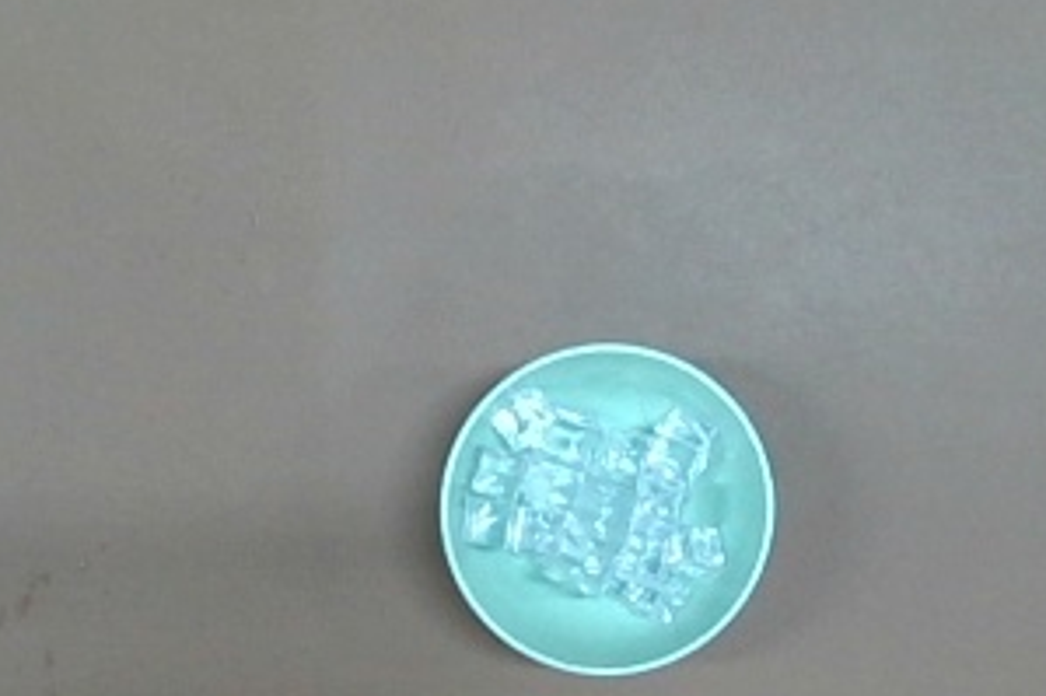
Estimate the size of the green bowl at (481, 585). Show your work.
Actual span ≈ 13.6 cm
Edge pixels: (489, 391), (727, 629)
Span in pixels = √((727 − 489)² + (629 − 391)²) = 337 px
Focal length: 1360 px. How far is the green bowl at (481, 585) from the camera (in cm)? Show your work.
Depth = focal length × actual span ÷ span in pixels = 1360 × 13.6 ÷ 337 = 54.9 cm
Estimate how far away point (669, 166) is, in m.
0.576
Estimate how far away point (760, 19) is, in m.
0.567
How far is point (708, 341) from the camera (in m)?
0.587
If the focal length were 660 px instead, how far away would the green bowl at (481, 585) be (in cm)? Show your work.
Depth = focal length × actual span ÷ span in pixels = 660 × 13.6 ÷ 337 = 26.6 cm
